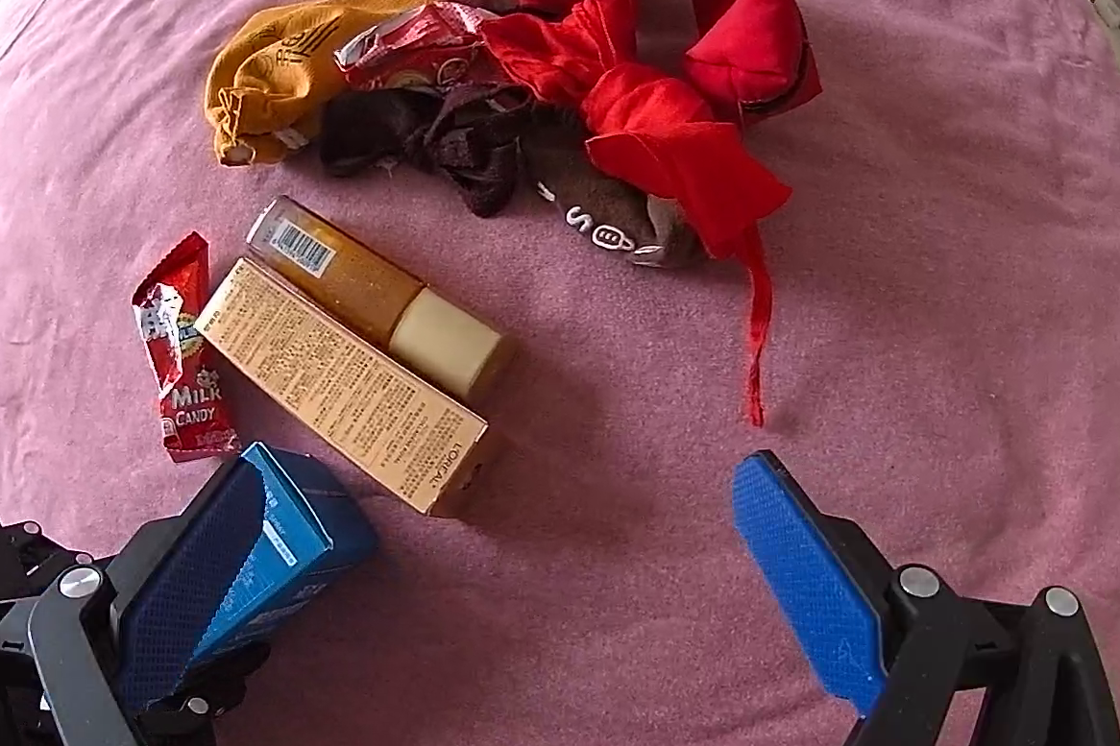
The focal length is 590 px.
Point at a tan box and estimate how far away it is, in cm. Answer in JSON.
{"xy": [397, 426], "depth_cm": 18.5}
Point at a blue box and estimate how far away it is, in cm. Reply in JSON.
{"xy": [317, 530], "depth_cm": 16.6}
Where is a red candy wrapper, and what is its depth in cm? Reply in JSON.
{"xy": [194, 421], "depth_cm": 21.3}
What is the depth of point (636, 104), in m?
0.20
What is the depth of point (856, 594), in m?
0.07
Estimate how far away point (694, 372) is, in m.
0.20
